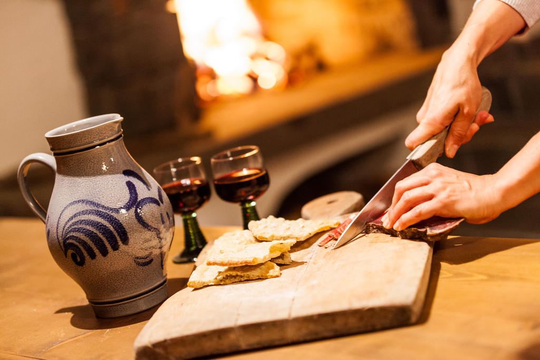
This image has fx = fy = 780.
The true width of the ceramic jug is 0.135 meters.
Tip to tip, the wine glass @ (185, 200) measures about 0.135 meters.
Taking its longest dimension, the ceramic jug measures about 0.217 meters.
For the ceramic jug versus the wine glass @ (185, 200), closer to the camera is the ceramic jug.
